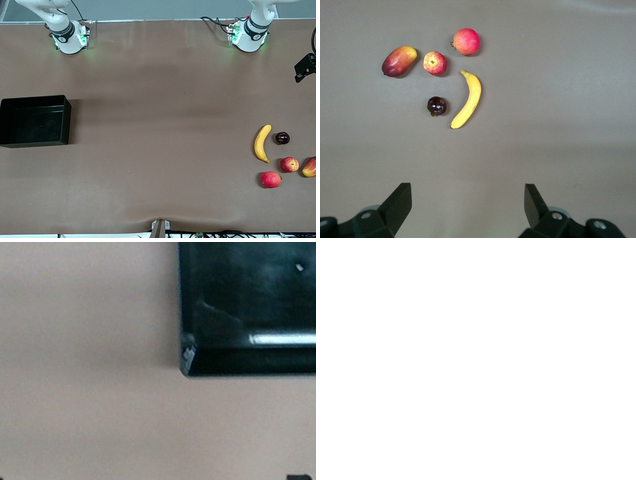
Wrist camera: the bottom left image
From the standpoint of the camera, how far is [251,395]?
2.331 ft

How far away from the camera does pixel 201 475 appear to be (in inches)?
30.05

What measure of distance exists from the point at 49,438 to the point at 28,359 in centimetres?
13.3

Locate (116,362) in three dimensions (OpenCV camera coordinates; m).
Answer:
(-0.062, 0.000, 0.725)

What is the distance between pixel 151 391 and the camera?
2.399 feet

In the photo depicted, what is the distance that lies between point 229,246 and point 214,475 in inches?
13.94

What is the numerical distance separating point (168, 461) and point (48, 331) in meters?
0.273

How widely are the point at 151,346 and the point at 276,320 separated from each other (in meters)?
0.184

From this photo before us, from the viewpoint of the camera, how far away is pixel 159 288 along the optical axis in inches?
26.78

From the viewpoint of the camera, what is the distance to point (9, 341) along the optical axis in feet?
2.427

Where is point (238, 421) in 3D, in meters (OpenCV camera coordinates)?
(0.123, 0.089, 0.726)

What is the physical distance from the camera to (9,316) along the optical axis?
72.7 centimetres

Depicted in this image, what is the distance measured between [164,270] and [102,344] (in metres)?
0.146

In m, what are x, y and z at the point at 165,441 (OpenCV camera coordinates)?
(0.012, 0.122, 0.754)

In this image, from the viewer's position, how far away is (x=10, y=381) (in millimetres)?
761

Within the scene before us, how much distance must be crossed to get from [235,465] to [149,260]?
34.1cm

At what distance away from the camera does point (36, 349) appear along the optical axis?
2.420 feet

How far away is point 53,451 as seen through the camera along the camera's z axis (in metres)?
0.788
